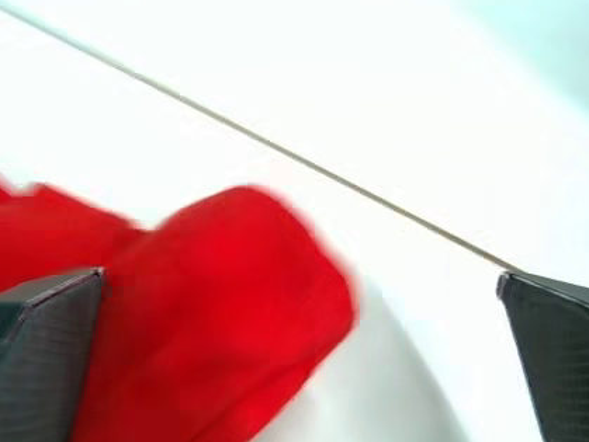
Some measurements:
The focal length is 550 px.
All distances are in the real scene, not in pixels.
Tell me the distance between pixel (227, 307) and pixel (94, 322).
2.2 cm

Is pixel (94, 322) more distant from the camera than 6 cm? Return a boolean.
True

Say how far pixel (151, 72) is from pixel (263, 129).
5.4 cm

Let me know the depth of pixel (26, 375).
6.7 cm

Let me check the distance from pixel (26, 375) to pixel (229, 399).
3.2 cm

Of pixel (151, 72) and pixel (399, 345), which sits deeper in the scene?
Pixel (151, 72)

